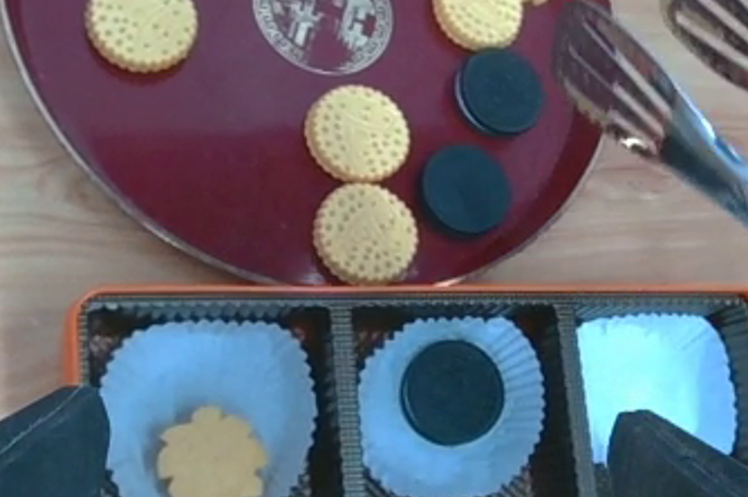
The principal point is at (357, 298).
(1) xyz of the black cookie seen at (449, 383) relative to the camera, in mm, axes x right, y down, z forward.
Solution: (41, 38, 432)
